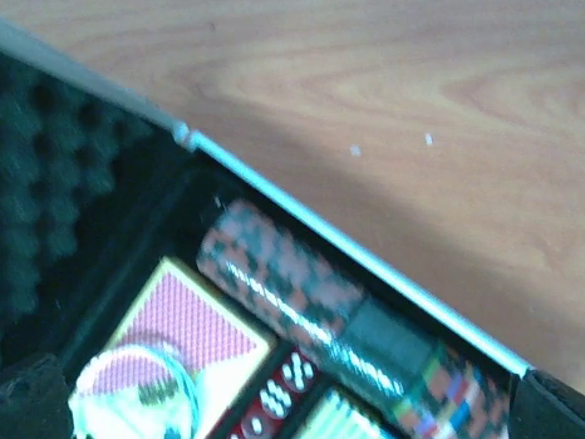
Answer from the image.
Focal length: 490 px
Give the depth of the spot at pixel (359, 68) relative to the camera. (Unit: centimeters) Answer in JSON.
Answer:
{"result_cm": 24.7}
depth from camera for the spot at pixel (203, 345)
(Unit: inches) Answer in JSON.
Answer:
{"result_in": 8.8}
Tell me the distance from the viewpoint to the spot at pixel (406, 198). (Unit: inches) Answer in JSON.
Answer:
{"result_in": 9.4}
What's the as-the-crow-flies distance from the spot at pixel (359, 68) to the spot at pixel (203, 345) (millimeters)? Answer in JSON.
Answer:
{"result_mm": 154}
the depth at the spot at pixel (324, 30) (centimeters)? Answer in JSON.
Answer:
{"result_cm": 25.2}
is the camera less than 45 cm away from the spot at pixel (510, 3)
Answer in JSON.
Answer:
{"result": true}
